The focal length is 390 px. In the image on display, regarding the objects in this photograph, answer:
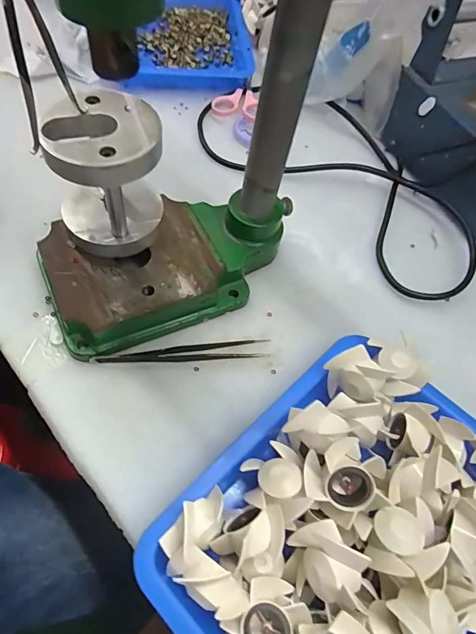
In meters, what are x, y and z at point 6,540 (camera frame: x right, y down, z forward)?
(-0.232, 0.225, 0.347)

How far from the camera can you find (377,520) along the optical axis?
0.205 meters

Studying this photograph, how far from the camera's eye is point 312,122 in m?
0.469

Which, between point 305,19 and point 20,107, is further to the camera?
point 20,107

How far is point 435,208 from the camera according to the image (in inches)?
16.02

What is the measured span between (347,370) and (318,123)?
334 mm

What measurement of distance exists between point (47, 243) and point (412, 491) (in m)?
0.298

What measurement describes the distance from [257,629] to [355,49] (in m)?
0.527

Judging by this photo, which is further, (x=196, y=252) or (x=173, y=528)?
(x=196, y=252)

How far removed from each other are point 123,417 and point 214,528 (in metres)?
0.100

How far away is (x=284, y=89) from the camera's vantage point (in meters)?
0.240

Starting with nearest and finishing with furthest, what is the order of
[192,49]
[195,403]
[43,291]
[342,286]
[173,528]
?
[173,528] < [195,403] < [43,291] < [342,286] < [192,49]

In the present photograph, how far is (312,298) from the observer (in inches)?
13.23

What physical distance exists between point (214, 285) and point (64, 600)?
36.1cm

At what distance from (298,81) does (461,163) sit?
221 mm

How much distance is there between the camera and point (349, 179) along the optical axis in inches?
16.72

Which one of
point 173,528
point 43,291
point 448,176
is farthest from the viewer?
point 448,176

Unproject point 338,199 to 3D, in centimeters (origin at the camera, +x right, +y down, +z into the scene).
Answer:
(9.6, -11.4, 40.8)

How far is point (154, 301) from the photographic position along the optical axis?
10.90 inches

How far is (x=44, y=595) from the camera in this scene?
1.147 feet

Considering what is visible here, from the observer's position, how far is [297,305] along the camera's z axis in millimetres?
329

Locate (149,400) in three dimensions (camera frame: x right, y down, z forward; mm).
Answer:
(-65, 62, 265)

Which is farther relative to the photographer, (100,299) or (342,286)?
(342,286)
